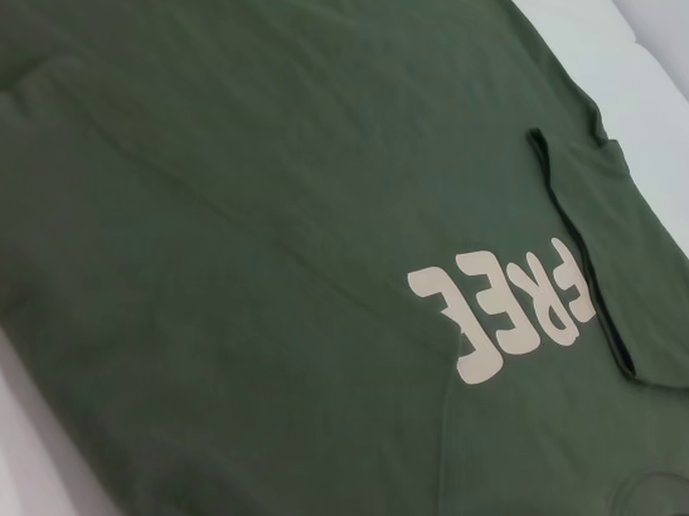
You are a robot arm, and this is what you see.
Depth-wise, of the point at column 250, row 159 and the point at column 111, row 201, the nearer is the point at column 111, row 201.
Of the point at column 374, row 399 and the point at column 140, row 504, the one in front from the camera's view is the point at column 140, row 504.
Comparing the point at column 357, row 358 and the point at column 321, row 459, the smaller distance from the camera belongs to the point at column 321, row 459.
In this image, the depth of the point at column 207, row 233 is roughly 10.0 in.
